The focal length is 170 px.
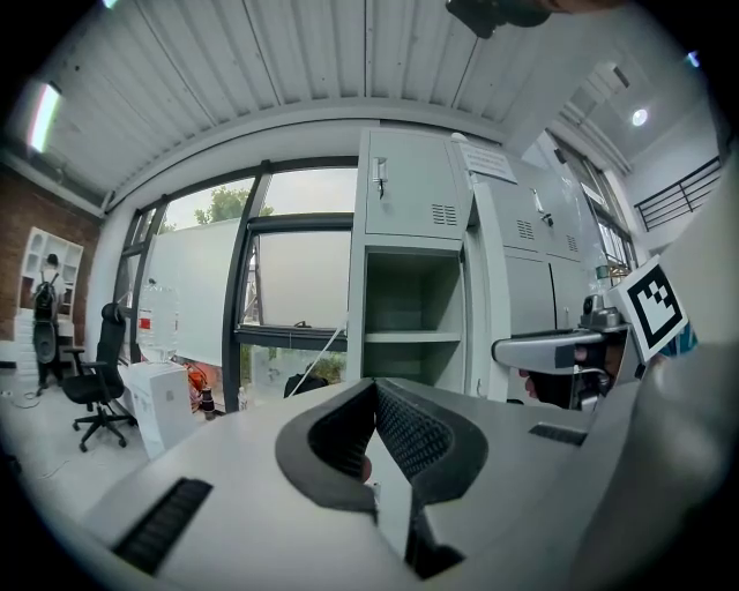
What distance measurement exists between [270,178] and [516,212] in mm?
1845

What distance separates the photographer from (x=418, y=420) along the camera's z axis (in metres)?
0.068

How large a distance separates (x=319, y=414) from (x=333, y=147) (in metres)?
1.753

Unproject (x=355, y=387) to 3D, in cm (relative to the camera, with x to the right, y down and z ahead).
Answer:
(-0.9, 5.4, 9.4)

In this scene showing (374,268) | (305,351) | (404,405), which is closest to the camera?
(404,405)

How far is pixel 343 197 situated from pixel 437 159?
99.6 centimetres

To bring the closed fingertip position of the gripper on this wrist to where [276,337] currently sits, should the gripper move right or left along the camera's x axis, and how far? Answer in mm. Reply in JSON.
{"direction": "left", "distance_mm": 607}

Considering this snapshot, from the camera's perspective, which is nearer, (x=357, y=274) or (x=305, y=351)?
(x=357, y=274)

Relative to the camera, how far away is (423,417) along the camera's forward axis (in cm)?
6.6

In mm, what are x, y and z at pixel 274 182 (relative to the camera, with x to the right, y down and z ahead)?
(-879, -1032, 1321)

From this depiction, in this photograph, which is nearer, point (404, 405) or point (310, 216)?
point (404, 405)

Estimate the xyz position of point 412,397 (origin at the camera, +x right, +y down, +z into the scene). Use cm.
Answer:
(2.2, 5.2, 8.0)

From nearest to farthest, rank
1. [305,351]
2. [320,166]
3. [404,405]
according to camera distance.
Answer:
[404,405] < [305,351] < [320,166]

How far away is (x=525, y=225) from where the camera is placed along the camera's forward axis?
0.424 metres

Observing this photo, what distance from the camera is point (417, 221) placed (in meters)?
0.410

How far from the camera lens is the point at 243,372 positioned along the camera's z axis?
107.0 cm

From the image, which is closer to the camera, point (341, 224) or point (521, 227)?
point (521, 227)

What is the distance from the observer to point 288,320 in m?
1.200

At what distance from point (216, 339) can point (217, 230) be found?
0.951 meters

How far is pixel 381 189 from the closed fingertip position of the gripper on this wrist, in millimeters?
433

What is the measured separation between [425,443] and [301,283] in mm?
1270

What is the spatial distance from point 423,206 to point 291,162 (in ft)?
5.181

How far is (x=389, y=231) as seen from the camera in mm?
404

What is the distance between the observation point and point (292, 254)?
4.023ft

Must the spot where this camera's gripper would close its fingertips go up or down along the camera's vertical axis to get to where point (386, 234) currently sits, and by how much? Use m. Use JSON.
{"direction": "up", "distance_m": 0.197}

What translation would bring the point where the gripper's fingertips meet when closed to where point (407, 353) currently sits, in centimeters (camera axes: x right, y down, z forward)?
(15.9, 21.3, 64.7)

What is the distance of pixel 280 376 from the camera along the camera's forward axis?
1.142 metres
